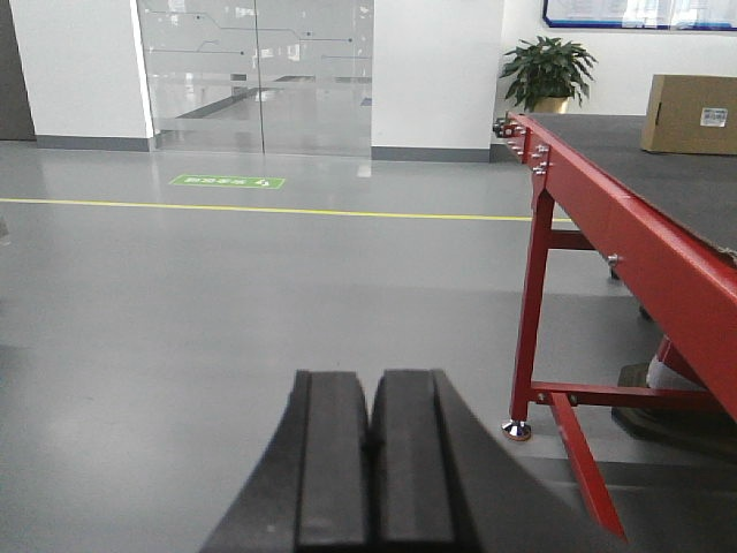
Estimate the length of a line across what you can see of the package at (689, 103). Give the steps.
Physical span: about 15.4 cm
Edges: (688, 153), (690, 74)
Apparent span = sqrt((690 - 688)^2 + (153 - 74)^2) = 79 px
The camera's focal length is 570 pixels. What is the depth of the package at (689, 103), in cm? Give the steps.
Distance = focal length * physical span / apparent span = 570 * 15.4 / 79 = 111.1 cm
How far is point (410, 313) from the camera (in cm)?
207.9
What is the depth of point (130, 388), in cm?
164.2
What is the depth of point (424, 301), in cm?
217.7
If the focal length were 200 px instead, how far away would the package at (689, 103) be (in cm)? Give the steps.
Distance = focal length * physical span / apparent span = 200 * 15.4 / 79 = 39.0 cm
